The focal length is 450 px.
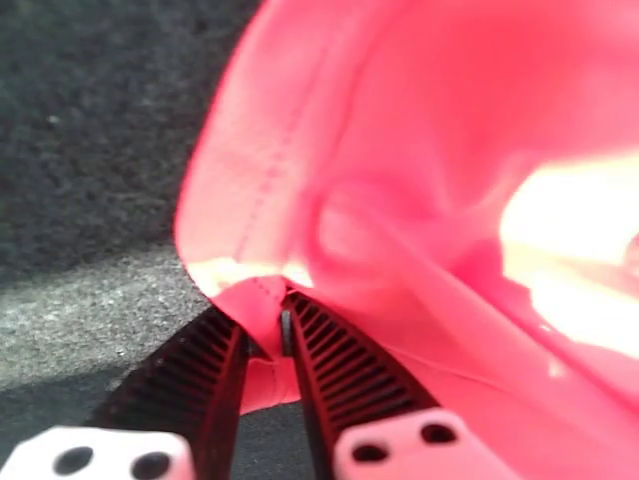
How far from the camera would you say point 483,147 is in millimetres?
89

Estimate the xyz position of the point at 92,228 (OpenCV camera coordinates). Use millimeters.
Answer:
(-45, -1, 95)

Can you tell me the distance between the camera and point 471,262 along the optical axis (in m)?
0.107

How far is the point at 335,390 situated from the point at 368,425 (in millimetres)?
12

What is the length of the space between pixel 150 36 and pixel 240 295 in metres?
0.060

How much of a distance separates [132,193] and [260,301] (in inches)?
1.58

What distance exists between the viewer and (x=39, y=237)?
0.096 meters

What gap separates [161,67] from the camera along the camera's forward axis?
72mm

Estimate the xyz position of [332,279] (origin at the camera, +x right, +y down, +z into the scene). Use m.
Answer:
(0.006, 0.011, 0.110)

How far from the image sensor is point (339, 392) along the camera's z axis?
9.1 cm

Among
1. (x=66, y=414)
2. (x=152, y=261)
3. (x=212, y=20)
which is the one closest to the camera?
(x=212, y=20)

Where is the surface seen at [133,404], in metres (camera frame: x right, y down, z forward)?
(-0.033, 0.032, 0.086)

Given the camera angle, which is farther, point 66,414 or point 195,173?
point 66,414

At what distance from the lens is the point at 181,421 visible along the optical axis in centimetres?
8.3

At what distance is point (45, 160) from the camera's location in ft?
0.272

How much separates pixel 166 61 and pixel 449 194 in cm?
6.0

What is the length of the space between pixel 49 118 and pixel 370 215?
0.063 m

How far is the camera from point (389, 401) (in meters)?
0.088

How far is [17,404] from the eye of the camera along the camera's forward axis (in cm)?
14.5

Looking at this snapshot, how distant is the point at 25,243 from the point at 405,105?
0.083 meters

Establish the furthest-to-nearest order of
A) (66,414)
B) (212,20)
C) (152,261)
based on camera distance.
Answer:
(66,414) > (152,261) > (212,20)

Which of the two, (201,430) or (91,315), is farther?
(91,315)

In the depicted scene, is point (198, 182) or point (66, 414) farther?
point (66, 414)
